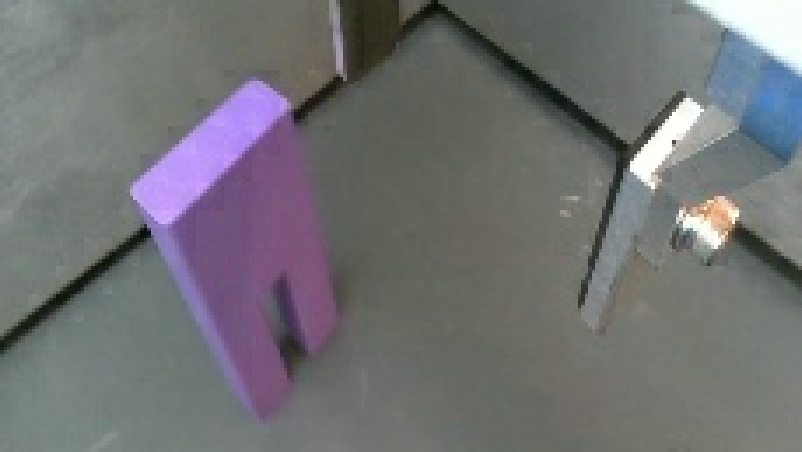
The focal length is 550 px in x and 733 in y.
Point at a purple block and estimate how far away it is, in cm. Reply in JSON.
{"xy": [232, 215], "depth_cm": 18.5}
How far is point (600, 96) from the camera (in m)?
0.315
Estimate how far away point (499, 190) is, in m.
0.303
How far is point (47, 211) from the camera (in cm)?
26.7
